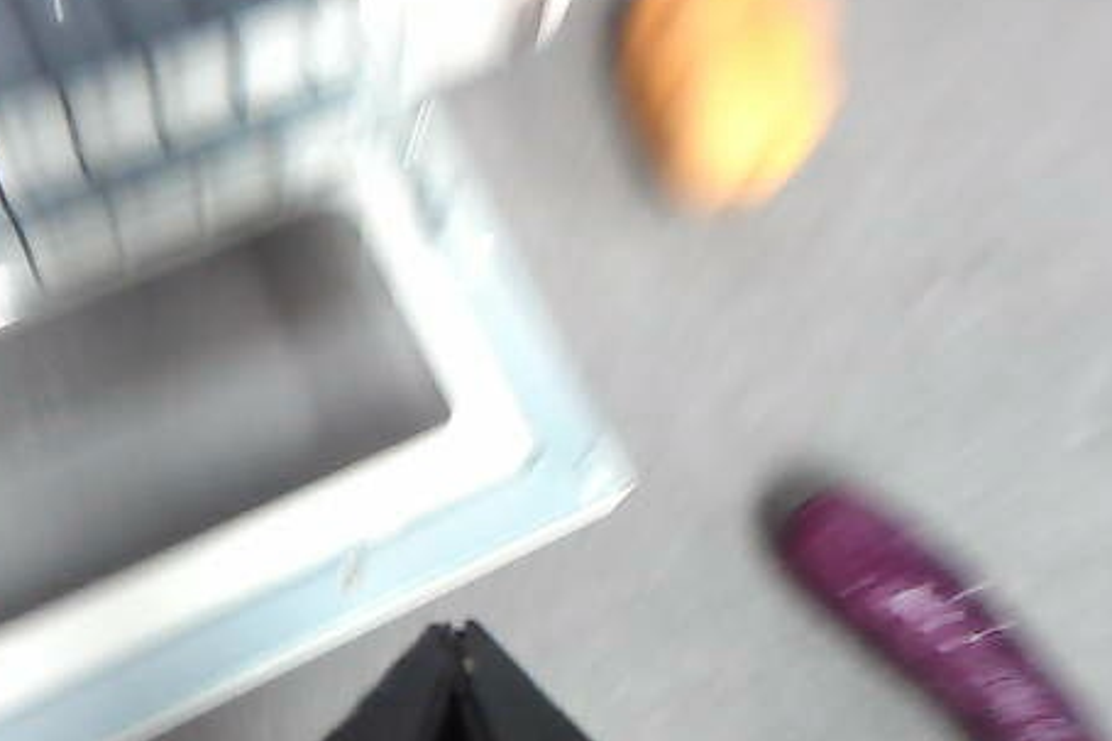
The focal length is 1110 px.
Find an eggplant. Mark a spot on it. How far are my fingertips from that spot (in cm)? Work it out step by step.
Where the fingertips would meet: pixel (462, 700), depth ≈ 12.3 cm
Eggplant: pixel (844, 549), depth ≈ 37.1 cm
Ahead = object depth - fingertip depth = 37.1 - 12.3 = 24.8 cm
Right of the fingertips ≈ 12.9 cm
Down from the fingertips ≈ 0.9 cm
Straight-line distance = sqrt(ahead^2 + right^2 + down^2) = sqrt(24.8^2 + 12.9^2 + 0.9^2) = 28.0 cm
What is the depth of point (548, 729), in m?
0.10
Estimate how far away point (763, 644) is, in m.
0.39
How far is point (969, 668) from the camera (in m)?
0.36
